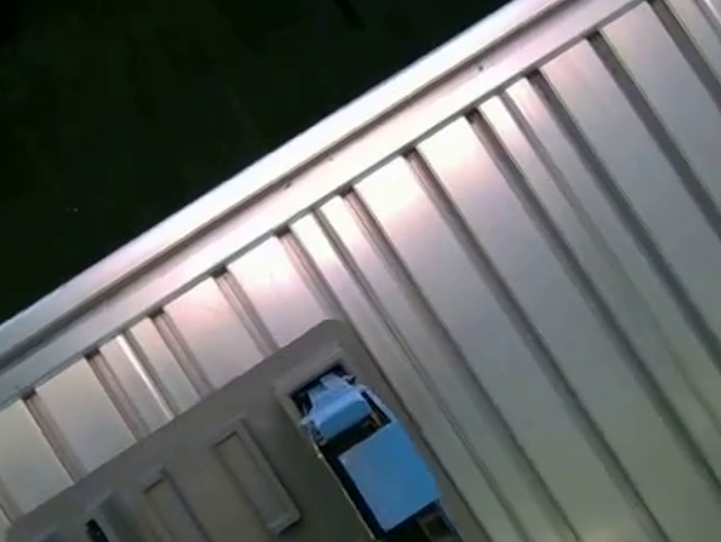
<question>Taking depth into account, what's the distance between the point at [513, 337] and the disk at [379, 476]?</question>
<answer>Somewhere around 187 millimetres.</answer>
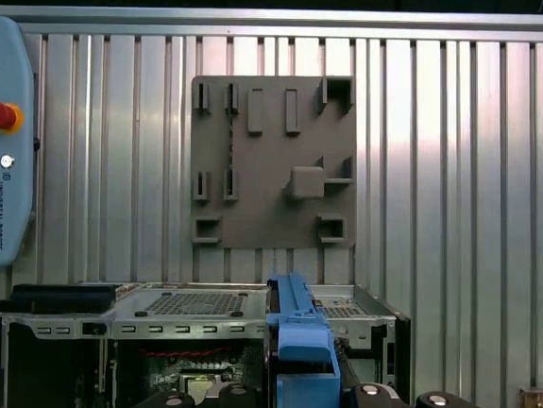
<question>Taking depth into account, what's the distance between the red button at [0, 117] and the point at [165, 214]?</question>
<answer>Somewhere around 209 millimetres.</answer>
